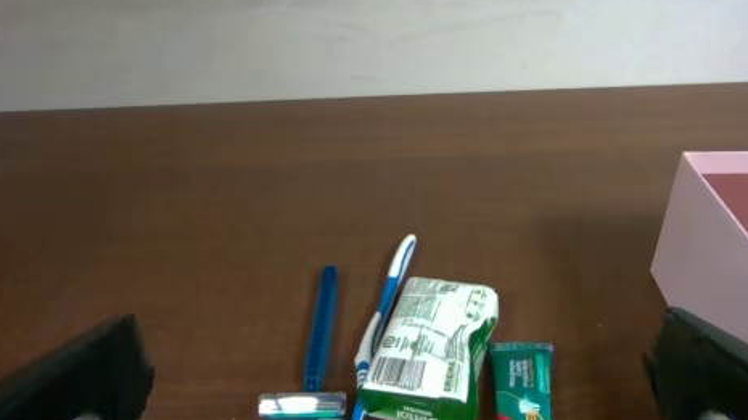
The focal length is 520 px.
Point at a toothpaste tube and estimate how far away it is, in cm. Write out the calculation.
Location: (521, 359)
Endpoints: (496, 392), (549, 392)
Size in the image = 549 - 496 = 53 px
Actual size ≈ 2.6 cm
Depth = focal length · actual size / size in the image = 520 · 2.6 / 53 = 25.5 cm
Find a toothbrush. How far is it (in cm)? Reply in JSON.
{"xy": [399, 263], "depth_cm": 35.6}
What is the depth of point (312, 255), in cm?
37.8
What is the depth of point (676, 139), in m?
0.507
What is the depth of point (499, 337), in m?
0.308
